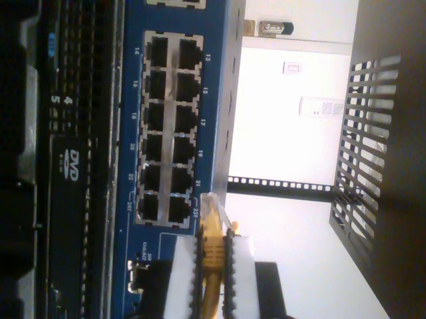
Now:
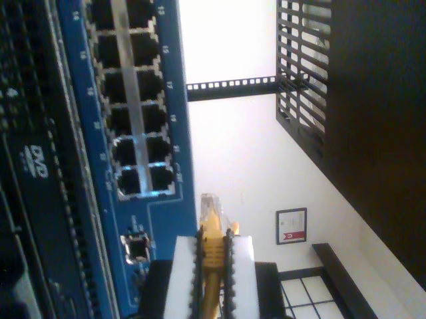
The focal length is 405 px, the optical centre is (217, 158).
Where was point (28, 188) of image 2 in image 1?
[59, 188]
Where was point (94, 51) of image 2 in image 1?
[145, 82]
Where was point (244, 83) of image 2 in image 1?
[306, 187]
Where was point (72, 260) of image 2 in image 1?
[77, 270]
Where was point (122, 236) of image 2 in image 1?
[129, 262]
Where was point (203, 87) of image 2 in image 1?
[264, 183]
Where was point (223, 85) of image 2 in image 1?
[284, 185]
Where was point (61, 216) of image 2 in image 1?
[79, 222]
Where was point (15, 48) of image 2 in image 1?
[81, 64]
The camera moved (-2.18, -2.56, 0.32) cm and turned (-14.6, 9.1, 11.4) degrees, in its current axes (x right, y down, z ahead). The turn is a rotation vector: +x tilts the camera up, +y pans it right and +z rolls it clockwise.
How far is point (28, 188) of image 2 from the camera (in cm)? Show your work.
Same point in image 1: (59, 188)
Lens distortion: small
Without the rotation = (59, 188) rotated by (14.6, -9.1, -11.4) degrees = (-22, 123)
Parallax in y = 123 - 188 = -65 px
Pixels from centre = 123 - 158 = -35 px
Depth = (focal length * move down - pixels from centre * move ahead) / parallax = (405 * (-2.56) - (-35) * 0.32) / (-65) = (-1036.8 - (-11.2)) / (-65) = -1025.6 / (-65) = 15.8 cm
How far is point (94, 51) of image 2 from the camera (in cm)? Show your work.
Same point in image 1: (145, 82)
Lens distortion: small
Without the rotation = (145, 82) rotated by (14.6, -9.1, -11.4) degrees = (40, -13)
Parallax in y = -13 - 51 = -64 px
Pixels from centre = -13 - 158 = -171 px
Depth = (focal length * move down - pixels from centre * move ahead) / parallax = (405 * (-2.56) - (-171) * 0.32) / (-64) = (-1036.8 - (-54.72)) / (-64) = -982.08 / (-64) = 15.3 cm
